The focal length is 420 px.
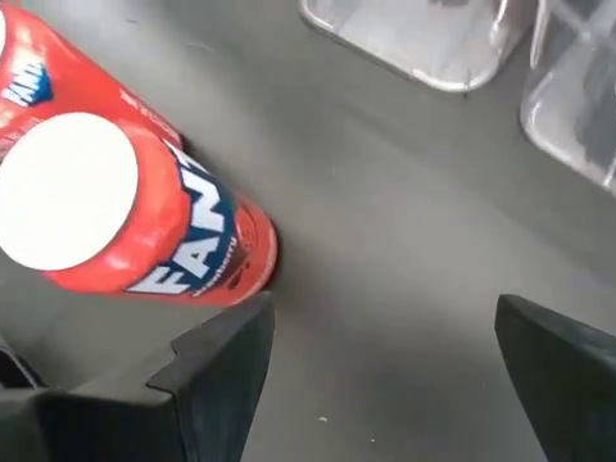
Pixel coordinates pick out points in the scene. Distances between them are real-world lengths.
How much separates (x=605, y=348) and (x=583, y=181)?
7.24 inches

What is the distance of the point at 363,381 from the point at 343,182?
11.7cm

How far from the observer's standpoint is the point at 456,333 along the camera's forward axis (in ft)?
0.721

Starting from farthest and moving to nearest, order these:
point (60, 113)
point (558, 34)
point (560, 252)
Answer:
point (558, 34), point (560, 252), point (60, 113)

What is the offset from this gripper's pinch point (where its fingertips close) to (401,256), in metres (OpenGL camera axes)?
(0.033, 0.005, -0.129)

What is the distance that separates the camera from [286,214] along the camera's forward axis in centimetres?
26.2

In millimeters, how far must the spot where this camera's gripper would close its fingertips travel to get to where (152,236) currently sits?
87

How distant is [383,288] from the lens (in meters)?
0.236

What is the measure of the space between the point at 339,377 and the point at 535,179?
0.158m

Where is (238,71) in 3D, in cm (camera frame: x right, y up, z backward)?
(-4.8, 11.1, -29.6)

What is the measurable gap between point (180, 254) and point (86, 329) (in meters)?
0.166

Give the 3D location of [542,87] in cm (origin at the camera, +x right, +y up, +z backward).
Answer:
(13.8, 8.4, -23.3)

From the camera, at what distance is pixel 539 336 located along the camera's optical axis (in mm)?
82

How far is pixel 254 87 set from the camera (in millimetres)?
289

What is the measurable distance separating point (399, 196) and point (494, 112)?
0.248ft

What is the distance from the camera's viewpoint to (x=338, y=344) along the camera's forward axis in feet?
0.777

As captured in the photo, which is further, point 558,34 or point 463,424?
point 558,34

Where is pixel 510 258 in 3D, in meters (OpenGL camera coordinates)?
(0.111, -0.015, -0.219)

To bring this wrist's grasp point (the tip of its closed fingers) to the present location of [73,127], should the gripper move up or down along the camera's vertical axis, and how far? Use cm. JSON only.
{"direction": "up", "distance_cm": 5.6}

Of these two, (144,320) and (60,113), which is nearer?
(60,113)

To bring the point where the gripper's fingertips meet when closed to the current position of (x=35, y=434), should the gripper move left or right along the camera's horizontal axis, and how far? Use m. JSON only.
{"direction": "left", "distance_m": 0.044}

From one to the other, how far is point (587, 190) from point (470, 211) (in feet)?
0.208

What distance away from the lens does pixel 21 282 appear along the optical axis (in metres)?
0.309

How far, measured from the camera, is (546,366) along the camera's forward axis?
0.262ft

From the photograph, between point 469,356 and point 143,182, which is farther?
point 469,356

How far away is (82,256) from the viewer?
0.141 m

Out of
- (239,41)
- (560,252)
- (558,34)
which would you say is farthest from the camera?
(239,41)
